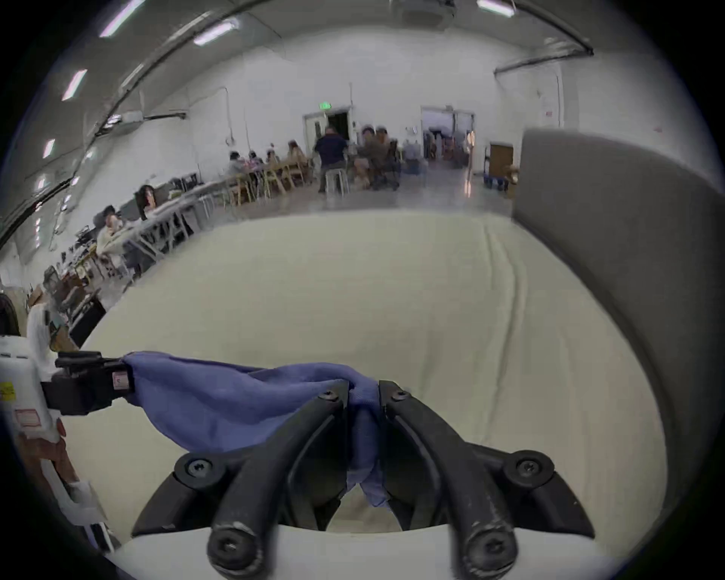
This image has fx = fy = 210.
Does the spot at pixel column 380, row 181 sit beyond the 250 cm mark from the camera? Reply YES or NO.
YES

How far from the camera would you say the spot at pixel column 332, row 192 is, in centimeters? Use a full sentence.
The distance between the lens and the spot at pixel column 332, row 192 is 384.0 cm.

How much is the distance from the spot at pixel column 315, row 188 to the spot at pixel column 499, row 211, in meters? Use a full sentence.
The straight-line distance between the spot at pixel column 315, row 188 and the spot at pixel column 499, row 211 is 3.709 m.

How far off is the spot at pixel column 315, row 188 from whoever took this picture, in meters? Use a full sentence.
The spot at pixel column 315, row 188 lies at roughly 4.373 m from the camera.

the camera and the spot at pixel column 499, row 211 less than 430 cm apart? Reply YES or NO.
YES

